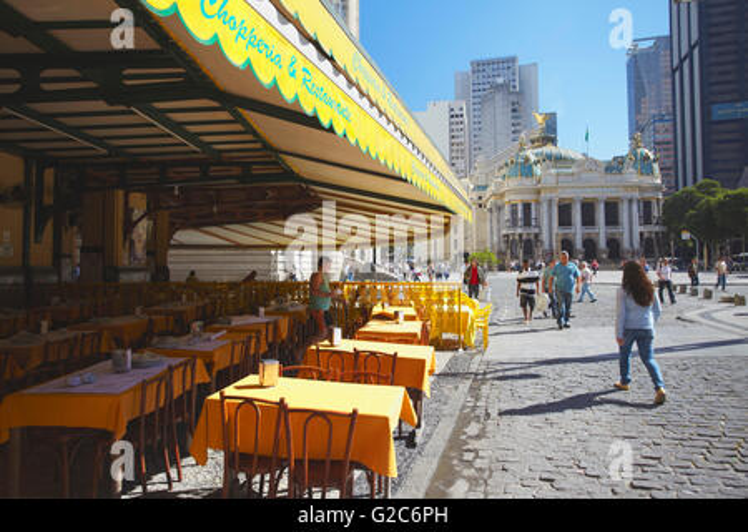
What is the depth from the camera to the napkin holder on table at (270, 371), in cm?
352.9
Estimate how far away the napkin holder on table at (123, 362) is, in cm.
396.9
